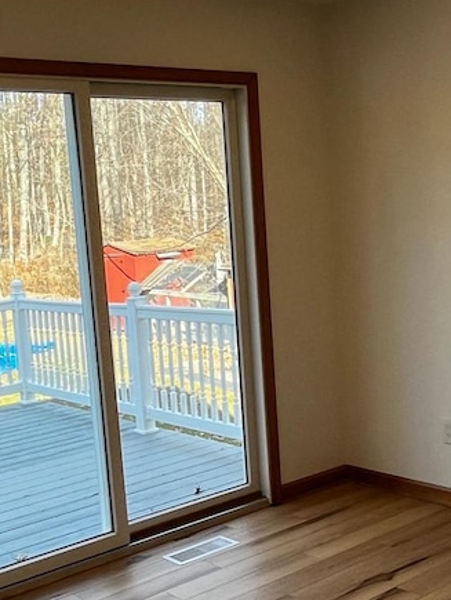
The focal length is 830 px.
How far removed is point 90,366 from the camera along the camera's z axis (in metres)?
3.72

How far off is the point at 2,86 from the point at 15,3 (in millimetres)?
327

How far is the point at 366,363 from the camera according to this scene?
4.52 meters

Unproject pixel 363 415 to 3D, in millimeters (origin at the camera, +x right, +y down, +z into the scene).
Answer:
(758, 640, 4578)

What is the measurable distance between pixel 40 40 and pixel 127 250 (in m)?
0.97

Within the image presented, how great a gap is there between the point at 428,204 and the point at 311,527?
1660 mm

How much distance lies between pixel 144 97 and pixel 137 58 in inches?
7.7

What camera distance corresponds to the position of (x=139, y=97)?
3894 mm

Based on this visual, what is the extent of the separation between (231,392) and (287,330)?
44 cm

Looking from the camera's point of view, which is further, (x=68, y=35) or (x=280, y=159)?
(x=280, y=159)

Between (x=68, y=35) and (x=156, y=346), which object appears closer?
(x=68, y=35)

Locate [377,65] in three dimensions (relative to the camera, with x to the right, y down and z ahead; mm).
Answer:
(755, -1166, 4260)

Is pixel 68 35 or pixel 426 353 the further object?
pixel 426 353

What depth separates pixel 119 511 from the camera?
376 cm

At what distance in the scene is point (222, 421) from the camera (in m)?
4.40

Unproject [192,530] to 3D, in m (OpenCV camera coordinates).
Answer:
(-0.16, 1.12, 3.99)

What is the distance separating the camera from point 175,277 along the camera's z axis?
4.11 meters

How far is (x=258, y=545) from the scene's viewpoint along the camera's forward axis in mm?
3782

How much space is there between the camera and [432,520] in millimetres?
3952

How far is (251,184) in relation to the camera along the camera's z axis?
13.7ft

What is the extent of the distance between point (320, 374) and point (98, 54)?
2.03m
